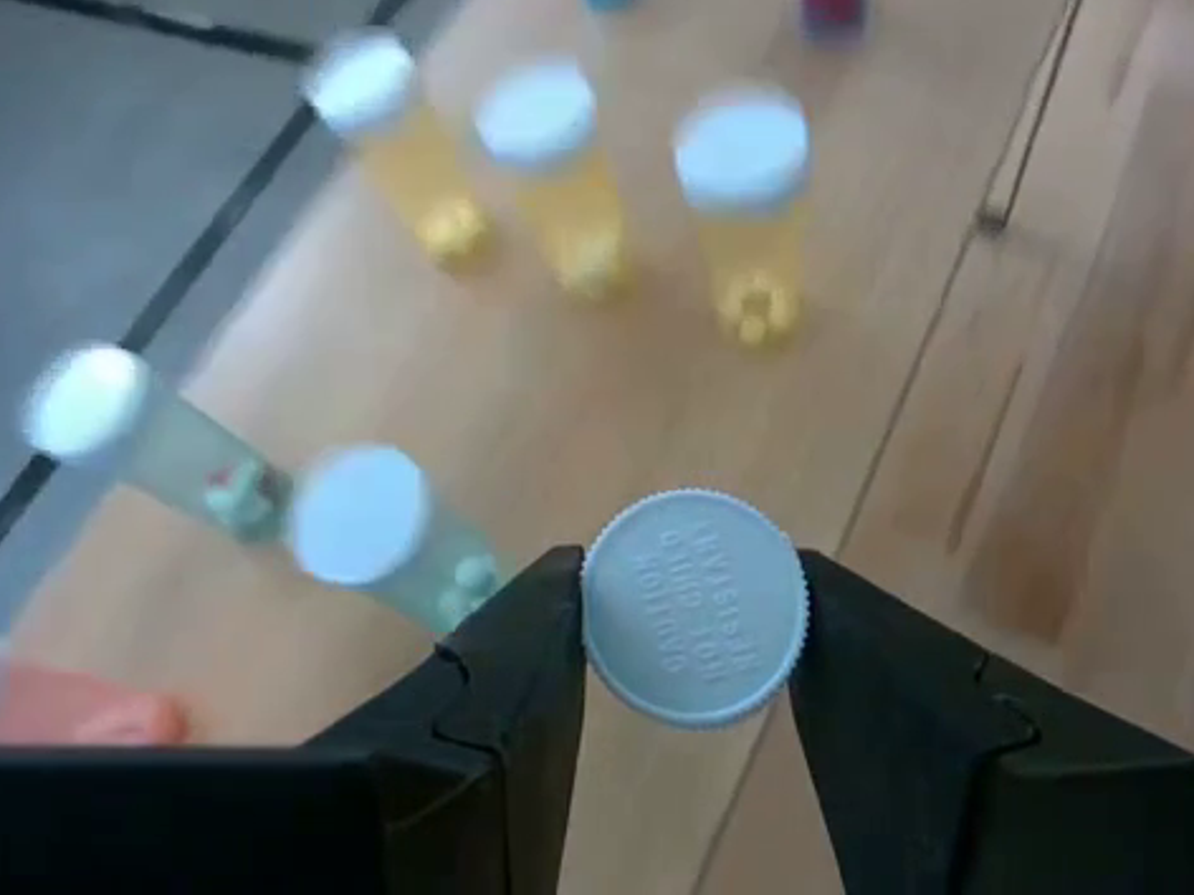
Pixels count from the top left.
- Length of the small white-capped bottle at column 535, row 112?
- 6.0cm
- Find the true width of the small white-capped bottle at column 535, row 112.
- 2.3cm
